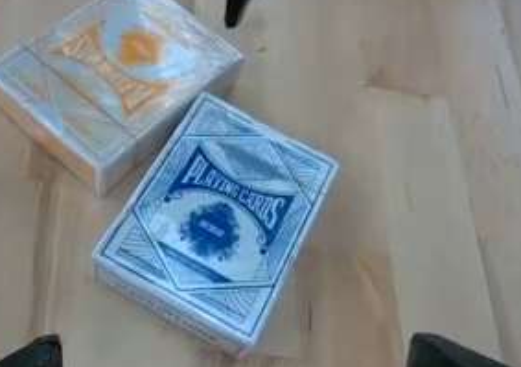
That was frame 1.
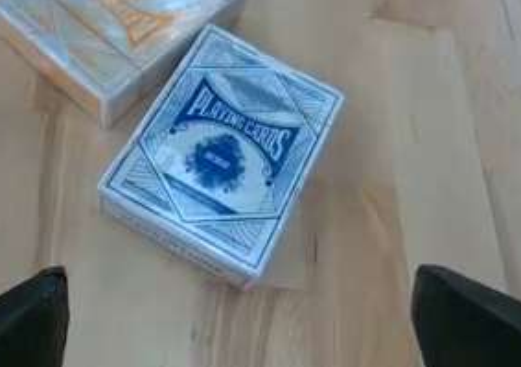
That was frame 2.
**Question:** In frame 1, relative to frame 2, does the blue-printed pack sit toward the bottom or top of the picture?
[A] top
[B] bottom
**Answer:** B

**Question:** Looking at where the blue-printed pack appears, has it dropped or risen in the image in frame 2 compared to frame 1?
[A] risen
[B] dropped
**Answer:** A

